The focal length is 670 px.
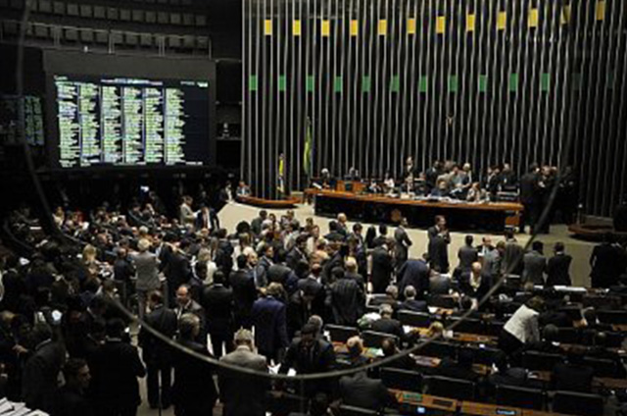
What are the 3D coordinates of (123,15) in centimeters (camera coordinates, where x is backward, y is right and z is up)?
(-127, -36, 37)

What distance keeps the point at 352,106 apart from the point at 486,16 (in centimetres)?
179

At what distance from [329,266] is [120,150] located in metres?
3.48

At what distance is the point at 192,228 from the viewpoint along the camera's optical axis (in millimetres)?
2365

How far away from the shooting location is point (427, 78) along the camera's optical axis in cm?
265

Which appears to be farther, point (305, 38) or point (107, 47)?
point (305, 38)

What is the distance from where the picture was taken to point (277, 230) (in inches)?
92.3

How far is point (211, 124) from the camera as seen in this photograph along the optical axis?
2.25 metres

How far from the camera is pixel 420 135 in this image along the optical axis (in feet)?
9.36

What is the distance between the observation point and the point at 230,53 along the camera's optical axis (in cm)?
222

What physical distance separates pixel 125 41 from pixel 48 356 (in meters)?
3.75

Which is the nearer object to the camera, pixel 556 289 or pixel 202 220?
pixel 202 220

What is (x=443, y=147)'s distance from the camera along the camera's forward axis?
8.05 ft

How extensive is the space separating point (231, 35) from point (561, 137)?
1771 mm

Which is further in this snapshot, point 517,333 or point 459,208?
point 517,333

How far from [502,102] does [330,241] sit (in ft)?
5.69

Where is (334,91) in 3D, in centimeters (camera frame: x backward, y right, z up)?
(-374, 12, 65)

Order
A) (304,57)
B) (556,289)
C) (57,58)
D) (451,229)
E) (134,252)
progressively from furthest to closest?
(556,289), (134,252), (304,57), (451,229), (57,58)

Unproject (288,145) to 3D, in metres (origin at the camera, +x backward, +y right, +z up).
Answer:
(-2.58, -0.10, 0.24)

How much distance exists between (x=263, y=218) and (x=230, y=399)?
139 cm

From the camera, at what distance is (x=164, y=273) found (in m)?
6.29

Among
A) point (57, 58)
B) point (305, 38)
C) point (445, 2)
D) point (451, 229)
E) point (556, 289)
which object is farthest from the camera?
point (556, 289)

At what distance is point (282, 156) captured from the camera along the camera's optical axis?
102 inches
